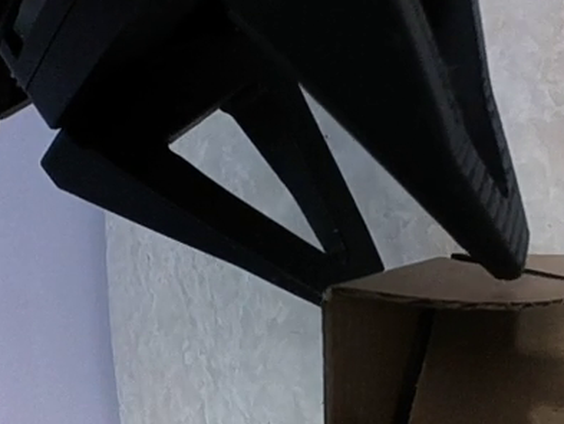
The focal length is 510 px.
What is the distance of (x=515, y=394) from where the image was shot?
0.334ft

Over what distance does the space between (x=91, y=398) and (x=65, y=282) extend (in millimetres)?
151

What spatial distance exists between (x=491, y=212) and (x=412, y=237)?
18.9 centimetres

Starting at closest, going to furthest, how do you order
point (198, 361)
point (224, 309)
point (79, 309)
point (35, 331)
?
point (224, 309), point (198, 361), point (35, 331), point (79, 309)

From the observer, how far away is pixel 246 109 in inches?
4.79

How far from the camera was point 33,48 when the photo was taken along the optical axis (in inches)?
3.00

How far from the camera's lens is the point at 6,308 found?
1.814 ft

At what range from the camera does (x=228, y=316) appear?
1.292 ft

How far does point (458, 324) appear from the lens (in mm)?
110

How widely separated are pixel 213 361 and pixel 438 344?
1.058 feet

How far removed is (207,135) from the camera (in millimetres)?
456

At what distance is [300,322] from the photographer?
328 millimetres

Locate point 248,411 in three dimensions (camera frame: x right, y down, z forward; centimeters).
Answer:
(-2.7, 14.9, 36.1)

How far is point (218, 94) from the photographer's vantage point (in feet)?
0.364

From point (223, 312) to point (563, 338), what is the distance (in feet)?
1.077

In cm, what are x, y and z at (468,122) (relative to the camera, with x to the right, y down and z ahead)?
(3.5, -1.7, 9.1)

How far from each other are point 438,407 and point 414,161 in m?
0.071

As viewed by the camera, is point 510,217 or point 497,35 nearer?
point 510,217

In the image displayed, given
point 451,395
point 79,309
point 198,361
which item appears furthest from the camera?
point 79,309

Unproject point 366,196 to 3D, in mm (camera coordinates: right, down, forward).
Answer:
(49, -9, 294)

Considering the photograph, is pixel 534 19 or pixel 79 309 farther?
pixel 79 309

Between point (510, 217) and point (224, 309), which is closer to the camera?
point (510, 217)

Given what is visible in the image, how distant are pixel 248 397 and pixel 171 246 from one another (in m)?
0.181
